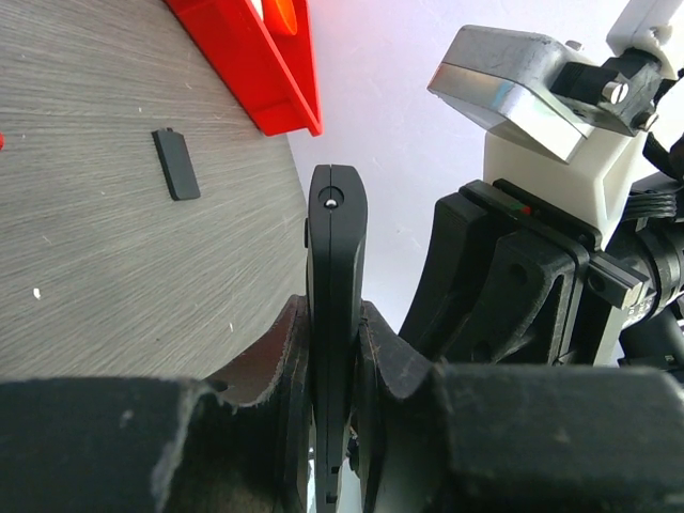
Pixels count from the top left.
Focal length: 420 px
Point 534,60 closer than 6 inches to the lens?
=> Yes.
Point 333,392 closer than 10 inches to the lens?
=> Yes.
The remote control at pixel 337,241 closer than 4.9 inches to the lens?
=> Yes.
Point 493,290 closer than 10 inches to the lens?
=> Yes.
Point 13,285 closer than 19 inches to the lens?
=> Yes.
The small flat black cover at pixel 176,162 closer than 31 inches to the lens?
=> Yes.
